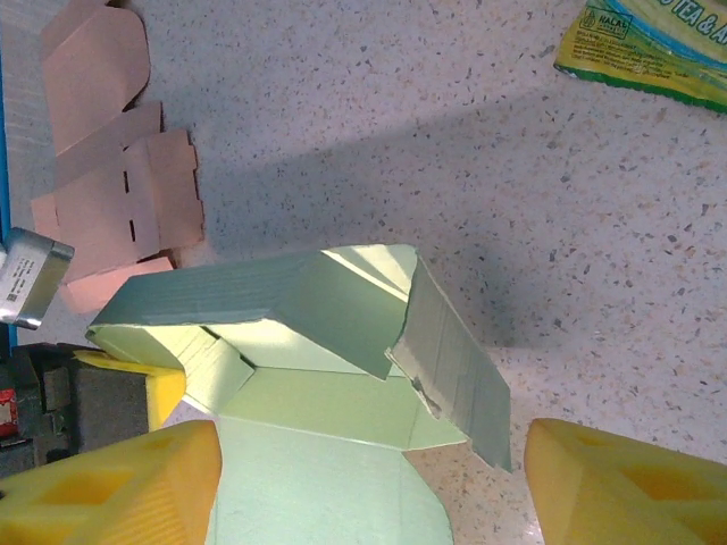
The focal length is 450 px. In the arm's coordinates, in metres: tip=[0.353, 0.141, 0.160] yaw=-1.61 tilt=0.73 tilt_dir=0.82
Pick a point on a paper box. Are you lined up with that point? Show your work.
Paper box: at (316, 422)
Spot straight below the gripper: (543, 344)
Offset right in the image ≈ -0.114 m
Offset up in the image ≈ -0.050 m
Image right, in the arm's axes = (cos(yaw), sin(yaw)) = (cos(-1.61), sin(-1.61)) = (-0.039, -0.999)
Image up, in the arm's axes = (-sin(yaw), cos(yaw)) = (0.999, -0.039)
Move = offset right × image right + offset up × image up = -0.114 × (-0.039, -0.999) + (-0.050) × (0.999, -0.039) = (-0.046, 0.116) m
Target = tip + move = (0.353, 0.141) + (-0.046, 0.116) = (0.307, 0.257) m
Length of the move = √((-0.046)² + 0.116²) = 0.125 m
Lined up (within 0.02 m)? 0.125 ≥ 0.02, so no
